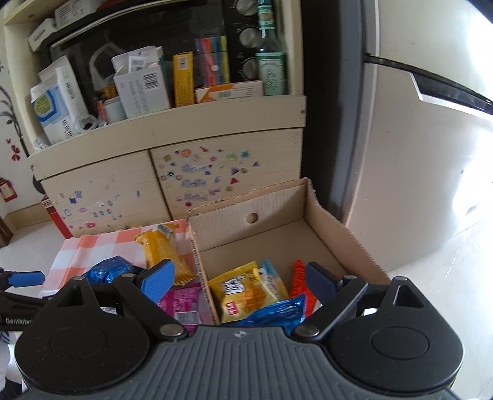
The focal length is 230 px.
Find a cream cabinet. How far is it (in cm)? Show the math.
Position in the image: (173, 182)
Edge pixels: (160, 185), (301, 155)
Size in the image = √((301 − 160)² + (185 − 155)²) = 144 px
Physical size ≈ 26.3 cm
Distance from the camera = focal length × physical size ÷ size in the image = 230 × 26.3 ÷ 144 = 42.0 cm
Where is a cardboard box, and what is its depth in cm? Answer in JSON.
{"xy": [339, 228], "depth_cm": 29.4}
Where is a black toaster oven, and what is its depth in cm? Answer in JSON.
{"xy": [154, 28], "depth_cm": 28.9}
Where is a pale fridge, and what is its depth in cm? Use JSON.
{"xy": [416, 154], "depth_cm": 30.7}
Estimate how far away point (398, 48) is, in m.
0.191
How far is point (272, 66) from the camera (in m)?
0.327
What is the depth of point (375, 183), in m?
0.341
